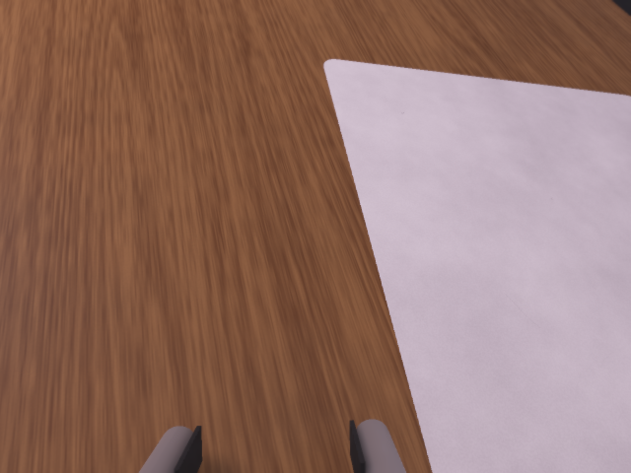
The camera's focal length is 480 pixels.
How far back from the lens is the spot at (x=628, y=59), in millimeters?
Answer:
444
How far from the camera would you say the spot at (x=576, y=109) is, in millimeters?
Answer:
361
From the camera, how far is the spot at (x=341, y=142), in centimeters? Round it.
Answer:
28
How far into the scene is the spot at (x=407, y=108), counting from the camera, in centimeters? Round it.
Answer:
31
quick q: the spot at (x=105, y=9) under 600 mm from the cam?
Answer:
Yes.
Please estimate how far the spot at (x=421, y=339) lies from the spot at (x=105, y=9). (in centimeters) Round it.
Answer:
28
